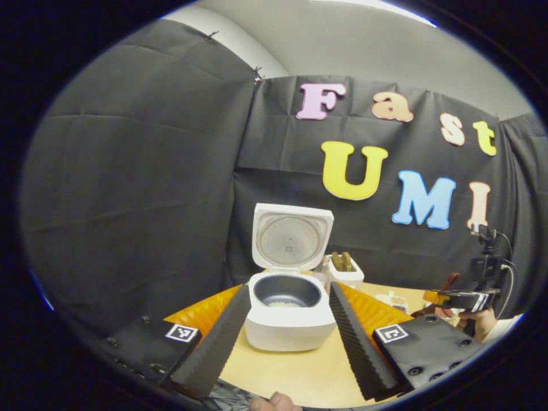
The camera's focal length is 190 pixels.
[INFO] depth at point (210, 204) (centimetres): 106.0
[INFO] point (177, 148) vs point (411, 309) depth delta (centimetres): 29.6
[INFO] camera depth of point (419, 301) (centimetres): 56.0
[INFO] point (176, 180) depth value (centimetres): 83.4
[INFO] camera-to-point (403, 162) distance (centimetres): 81.6
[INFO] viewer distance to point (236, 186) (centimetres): 122.7
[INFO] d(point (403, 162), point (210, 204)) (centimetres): 116.6
